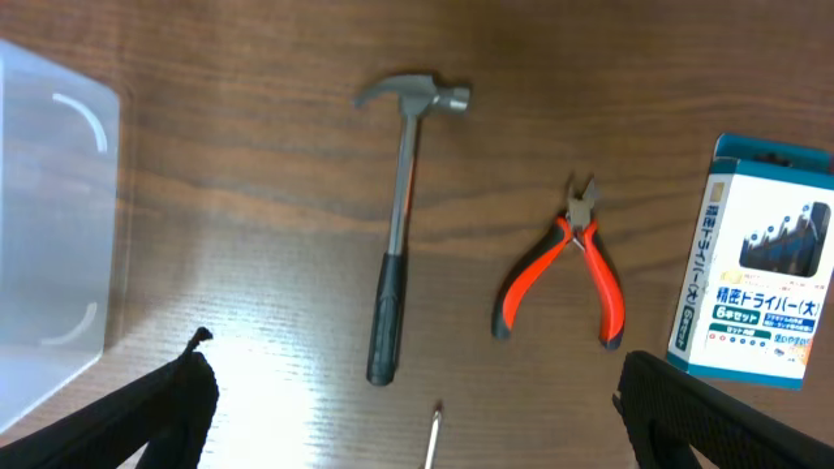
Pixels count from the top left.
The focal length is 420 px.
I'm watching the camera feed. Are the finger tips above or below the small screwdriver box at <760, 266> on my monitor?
below

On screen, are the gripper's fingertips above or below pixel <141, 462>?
above

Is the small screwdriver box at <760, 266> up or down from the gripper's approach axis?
down

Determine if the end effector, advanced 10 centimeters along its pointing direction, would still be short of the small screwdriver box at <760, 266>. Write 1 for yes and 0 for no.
1

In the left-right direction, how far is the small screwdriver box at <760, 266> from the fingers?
20.4 centimeters to the right

